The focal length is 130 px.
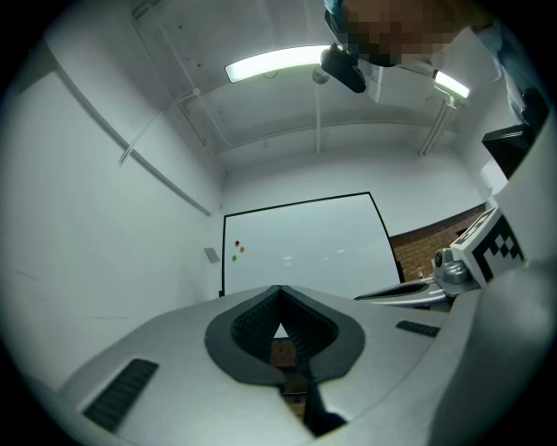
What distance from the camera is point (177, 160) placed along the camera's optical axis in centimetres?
117.8

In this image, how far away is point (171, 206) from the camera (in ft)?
3.627

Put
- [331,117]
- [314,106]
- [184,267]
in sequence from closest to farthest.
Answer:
[184,267] < [314,106] < [331,117]

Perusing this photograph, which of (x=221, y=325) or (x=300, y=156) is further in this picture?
(x=300, y=156)

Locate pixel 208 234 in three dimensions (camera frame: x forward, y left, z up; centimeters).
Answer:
(162.7, 94.5, -16.1)

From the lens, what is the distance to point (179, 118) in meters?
1.153

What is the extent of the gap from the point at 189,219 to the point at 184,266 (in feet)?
1.710

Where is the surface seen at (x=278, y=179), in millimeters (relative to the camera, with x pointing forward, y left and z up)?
(1957, 18, 658)

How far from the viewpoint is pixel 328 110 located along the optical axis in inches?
61.53

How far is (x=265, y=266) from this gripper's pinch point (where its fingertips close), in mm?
742

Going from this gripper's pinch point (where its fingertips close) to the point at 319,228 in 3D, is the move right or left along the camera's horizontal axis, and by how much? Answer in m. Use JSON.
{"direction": "right", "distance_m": 0.266}

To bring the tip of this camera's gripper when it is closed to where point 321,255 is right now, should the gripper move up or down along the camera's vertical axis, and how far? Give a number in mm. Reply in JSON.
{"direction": "down", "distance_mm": 154}

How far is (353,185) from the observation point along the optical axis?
66.57 inches

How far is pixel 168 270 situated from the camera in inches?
36.71

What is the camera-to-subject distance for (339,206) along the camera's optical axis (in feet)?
2.980

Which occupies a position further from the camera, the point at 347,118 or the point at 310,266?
the point at 347,118

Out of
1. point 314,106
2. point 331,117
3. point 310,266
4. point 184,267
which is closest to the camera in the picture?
point 310,266

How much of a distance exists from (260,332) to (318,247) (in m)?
0.795

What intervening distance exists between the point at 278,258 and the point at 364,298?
28.20 inches

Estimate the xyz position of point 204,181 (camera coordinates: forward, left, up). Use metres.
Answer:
(1.633, 1.040, 0.570)

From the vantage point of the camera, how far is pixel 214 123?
1.411 meters

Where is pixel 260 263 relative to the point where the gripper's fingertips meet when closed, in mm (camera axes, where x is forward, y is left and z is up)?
(712, 128, -211)

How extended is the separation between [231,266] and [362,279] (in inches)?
33.60

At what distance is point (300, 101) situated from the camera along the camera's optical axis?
1.446 meters

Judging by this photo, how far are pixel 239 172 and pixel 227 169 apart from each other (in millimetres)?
245

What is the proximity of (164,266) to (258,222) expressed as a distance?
93.9 cm
